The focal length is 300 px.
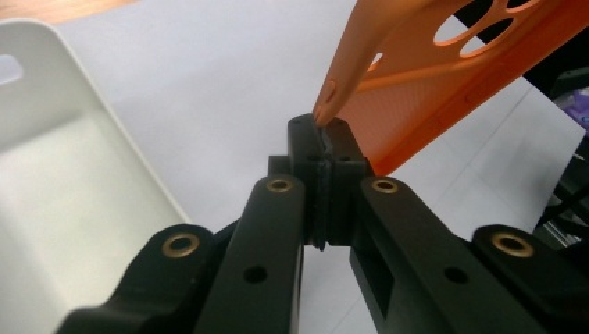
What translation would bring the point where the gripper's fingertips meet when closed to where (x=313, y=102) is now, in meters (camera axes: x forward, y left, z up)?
(0.240, -0.017, 0.070)

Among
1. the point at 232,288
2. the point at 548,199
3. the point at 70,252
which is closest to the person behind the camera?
the point at 232,288

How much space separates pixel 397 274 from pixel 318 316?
0.720ft

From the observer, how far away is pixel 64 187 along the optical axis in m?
0.237

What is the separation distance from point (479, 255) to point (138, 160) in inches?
10.51

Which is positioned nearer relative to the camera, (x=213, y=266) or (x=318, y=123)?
(x=213, y=266)

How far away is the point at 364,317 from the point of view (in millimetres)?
264

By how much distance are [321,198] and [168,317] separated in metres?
0.054

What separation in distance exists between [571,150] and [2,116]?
2.215ft

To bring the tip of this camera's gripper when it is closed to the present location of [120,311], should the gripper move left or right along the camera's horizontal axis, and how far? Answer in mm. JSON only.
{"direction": "left", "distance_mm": 32}

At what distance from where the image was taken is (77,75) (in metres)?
0.233

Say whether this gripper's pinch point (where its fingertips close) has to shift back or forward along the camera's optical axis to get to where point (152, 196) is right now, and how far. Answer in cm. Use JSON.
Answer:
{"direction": "forward", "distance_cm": 14.5}

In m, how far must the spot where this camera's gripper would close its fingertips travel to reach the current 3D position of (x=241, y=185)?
0.183

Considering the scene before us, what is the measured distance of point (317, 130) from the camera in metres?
0.111

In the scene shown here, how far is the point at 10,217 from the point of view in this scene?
0.219 meters

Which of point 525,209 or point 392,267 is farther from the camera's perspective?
point 525,209

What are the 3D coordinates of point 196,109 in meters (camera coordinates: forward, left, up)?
(0.300, 0.098, 0.058)

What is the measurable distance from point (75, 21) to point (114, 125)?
129 mm

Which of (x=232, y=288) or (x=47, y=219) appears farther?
(x=47, y=219)

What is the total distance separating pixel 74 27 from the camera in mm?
299

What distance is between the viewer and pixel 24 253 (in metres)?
0.213

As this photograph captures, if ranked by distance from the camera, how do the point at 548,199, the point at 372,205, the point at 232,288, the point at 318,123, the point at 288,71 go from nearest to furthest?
the point at 232,288 → the point at 372,205 → the point at 318,123 → the point at 288,71 → the point at 548,199

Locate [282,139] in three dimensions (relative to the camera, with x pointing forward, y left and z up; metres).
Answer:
(0.315, 0.013, 0.029)

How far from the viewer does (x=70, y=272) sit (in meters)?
0.216

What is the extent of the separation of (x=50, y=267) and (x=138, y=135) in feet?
0.396

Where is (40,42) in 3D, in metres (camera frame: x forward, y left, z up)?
(0.200, 0.169, 0.083)

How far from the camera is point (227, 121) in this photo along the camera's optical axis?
305 millimetres
